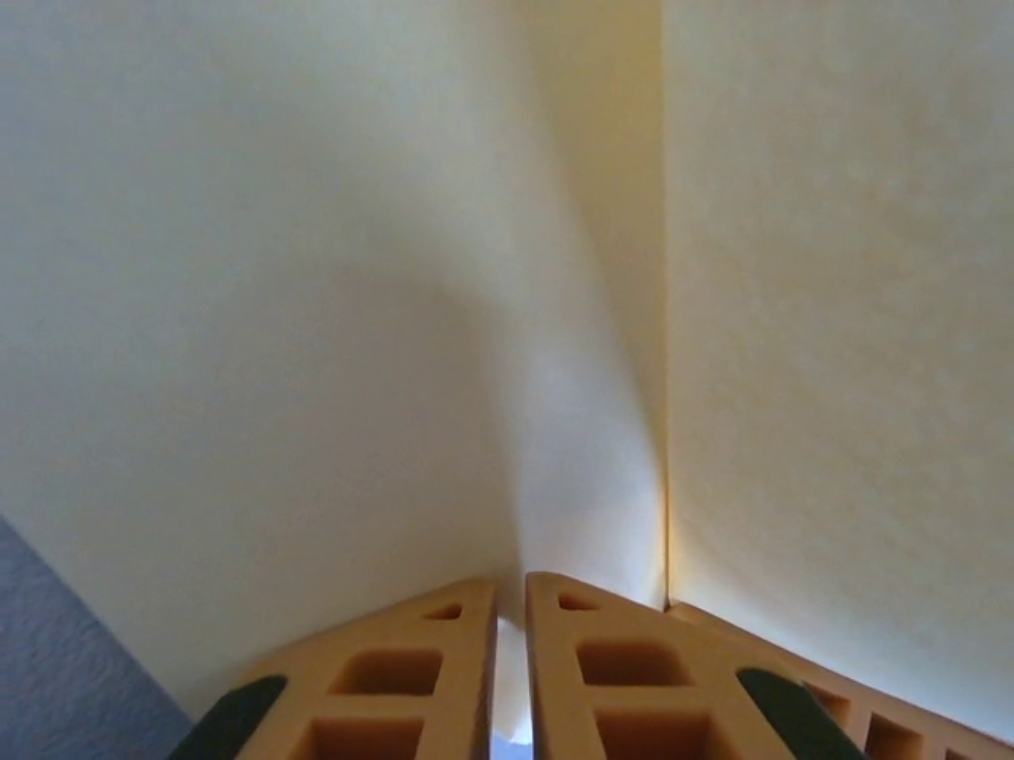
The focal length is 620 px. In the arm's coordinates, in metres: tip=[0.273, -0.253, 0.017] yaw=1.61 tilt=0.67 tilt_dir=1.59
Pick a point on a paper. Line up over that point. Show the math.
Paper: at (317, 317)
Spot straight below the gripper: (495, 591)
Gap right in the picture: about -0.022 m
Gap up in the picture: about 0.051 m
Picture right, in the arm's axes = (cos(yaw), sin(yaw)) = (cos(1.61), sin(1.61)) = (-0.039, 0.999)
Picture up, in the arm's axes = (-sin(yaw), cos(yaw)) = (-0.999, -0.039)
Move = gap right * picture right + gap up * picture up = -0.022 * (-0.039, 0.999) + 0.051 * (-0.999, -0.039) = (-0.050, -0.024) m
New position = tip + move = (0.273, -0.253) + (-0.050, -0.024) = (0.223, -0.277) m
Length of the move = sqrt((-0.050)^2 + (-0.024)^2) = 0.055 m
Lined up to begin with (within 0.02 m)? 0.055 >= 0.02, so no
